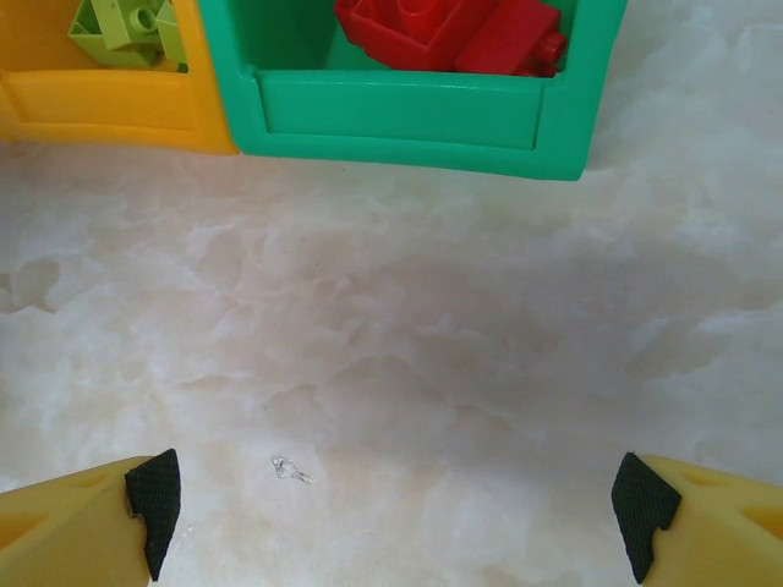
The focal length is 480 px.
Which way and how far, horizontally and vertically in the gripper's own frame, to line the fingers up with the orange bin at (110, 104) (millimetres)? left by 109 mm; up by 60 mm
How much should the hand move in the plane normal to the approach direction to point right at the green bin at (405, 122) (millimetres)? right by 4 mm; up by 56 mm
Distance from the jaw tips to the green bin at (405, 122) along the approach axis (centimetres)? 9.3 cm
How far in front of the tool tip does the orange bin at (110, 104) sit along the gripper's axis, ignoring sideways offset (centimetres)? 13.0 cm
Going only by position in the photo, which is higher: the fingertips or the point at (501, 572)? the fingertips
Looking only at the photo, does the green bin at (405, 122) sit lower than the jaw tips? nope
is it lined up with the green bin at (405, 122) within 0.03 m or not nope
